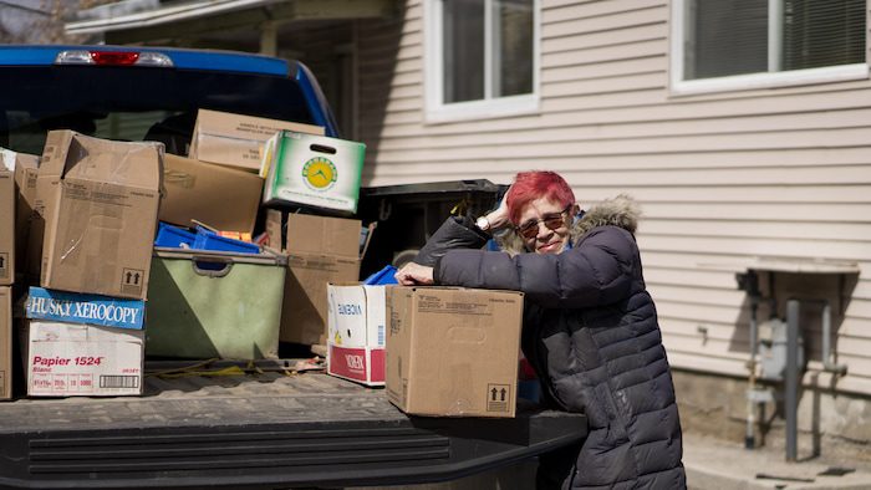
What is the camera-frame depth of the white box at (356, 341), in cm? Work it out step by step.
Edge pixels: (359, 284), (357, 383)
Physical span across the line of sight ≈ 35.0 cm
Span in the image = √((359 − 357)² + (383 − 284)²) = 99 px
Focal length ≈ 1200 px
Distance = focal length × physical span ÷ span in the image = 1200 × 35.0 ÷ 99 = 424.2 cm
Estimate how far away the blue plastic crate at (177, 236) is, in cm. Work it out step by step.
Edge pixels: (156, 235), (195, 235)
Physical span across the line of sight ≈ 16.2 cm
Span in the image = 195 − 156 = 39 px
Distance = focal length × physical span ÷ span in the image = 1200 × 16.2 ÷ 39 = 498.5 cm
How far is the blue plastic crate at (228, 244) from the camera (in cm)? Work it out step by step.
Edge pixels: (193, 234), (261, 251)
Physical span across the line of sight ≈ 28.7 cm
Span in the image = √((261 − 193)² + (251 − 234)²) = 70 px
Distance = focal length × physical span ÷ span in the image = 1200 × 28.7 ÷ 70 = 492.0 cm
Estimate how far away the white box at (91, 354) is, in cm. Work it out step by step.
Edge pixels: (24, 358), (144, 358)
Physical span across the line of sight ≈ 38.3 cm
Span in the image = 144 − 24 = 120 px
Distance = focal length × physical span ÷ span in the image = 1200 × 38.3 ÷ 120 = 383.0 cm
